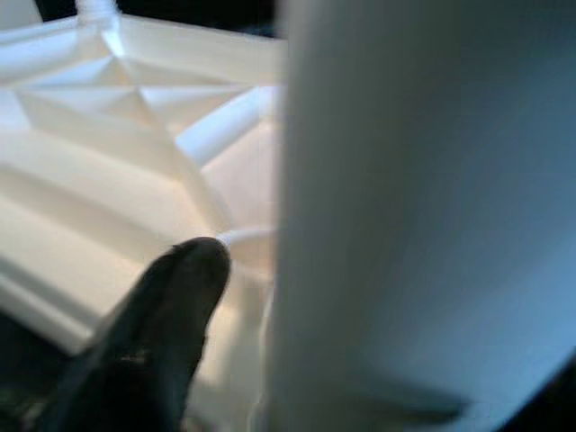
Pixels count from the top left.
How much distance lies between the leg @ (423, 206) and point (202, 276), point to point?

0.055m

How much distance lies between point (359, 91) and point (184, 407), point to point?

0.065m

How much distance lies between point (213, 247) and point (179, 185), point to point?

0.129m

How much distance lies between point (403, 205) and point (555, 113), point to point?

0.022m

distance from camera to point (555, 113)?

Point (555, 113) sits about 0.046m away.

